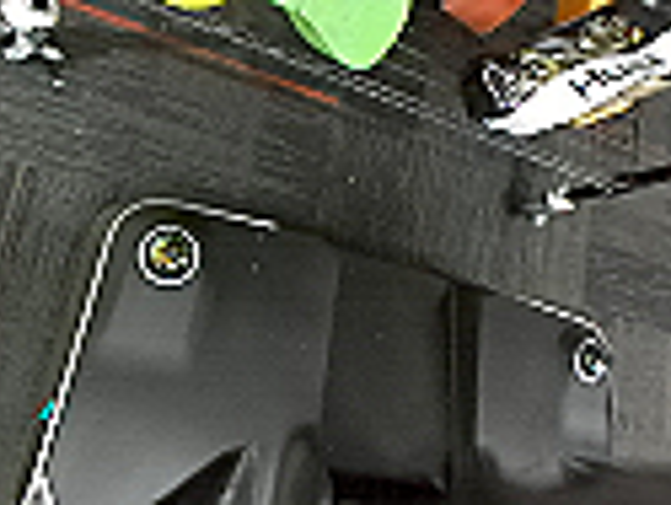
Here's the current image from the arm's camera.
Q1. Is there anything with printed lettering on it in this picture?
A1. Yes, near the top right.

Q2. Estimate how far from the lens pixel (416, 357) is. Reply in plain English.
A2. The range from the camera to pixel (416, 357) is 57 centimeters.

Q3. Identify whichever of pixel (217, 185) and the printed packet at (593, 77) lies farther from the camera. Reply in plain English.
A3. Of pixel (217, 185) and the printed packet at (593, 77), the one sitting further away is pixel (217, 185).

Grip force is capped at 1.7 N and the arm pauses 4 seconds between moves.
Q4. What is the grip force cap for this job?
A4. The grip force is capped at 1.7 N.

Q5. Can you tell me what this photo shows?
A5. A blurry close view of a dark grey surface with a black, round-cornered object in front, and a printed item and some colourful things along the top edge.

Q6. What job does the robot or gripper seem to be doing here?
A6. Unclear; possibly handling small, colourful items.

